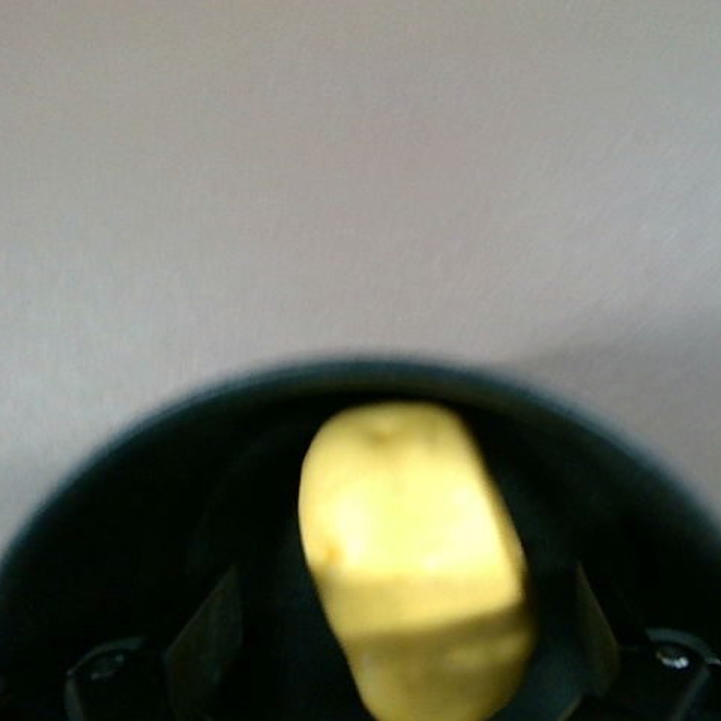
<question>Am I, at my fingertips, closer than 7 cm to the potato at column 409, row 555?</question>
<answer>Yes.</answer>
